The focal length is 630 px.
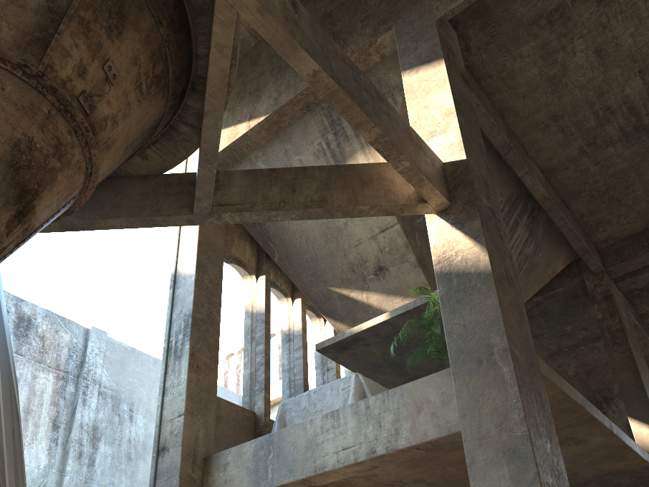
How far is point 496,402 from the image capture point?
551cm

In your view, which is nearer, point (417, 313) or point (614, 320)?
point (417, 313)

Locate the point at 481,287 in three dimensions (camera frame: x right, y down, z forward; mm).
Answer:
(1541, 437, 6243)

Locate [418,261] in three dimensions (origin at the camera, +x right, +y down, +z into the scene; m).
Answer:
(1.47, 0.28, 9.96)

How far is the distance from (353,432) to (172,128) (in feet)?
12.6

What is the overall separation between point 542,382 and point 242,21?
8.59m

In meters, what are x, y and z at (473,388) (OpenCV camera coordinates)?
(1.38, 1.33, 5.73)

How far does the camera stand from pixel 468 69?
33.4ft

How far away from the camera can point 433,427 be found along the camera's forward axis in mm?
6228

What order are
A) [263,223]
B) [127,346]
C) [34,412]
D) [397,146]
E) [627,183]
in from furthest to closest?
[127,346] > [34,412] > [627,183] > [263,223] > [397,146]

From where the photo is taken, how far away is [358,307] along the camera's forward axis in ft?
34.4

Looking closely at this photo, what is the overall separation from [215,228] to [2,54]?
6417 millimetres

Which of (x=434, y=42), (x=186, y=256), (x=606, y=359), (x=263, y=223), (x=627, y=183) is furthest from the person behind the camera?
(x=606, y=359)

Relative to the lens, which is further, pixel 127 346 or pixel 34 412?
pixel 127 346

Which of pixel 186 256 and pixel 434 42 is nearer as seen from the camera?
pixel 434 42

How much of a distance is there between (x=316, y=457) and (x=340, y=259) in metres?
4.21

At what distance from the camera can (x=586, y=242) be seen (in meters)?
13.0

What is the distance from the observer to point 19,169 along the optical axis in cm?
451

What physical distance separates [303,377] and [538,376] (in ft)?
17.5

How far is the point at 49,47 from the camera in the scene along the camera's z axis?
4.69 metres

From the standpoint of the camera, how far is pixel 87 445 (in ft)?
151

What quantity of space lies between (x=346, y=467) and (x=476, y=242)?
9.16ft

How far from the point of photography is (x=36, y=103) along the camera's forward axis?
15.1 feet
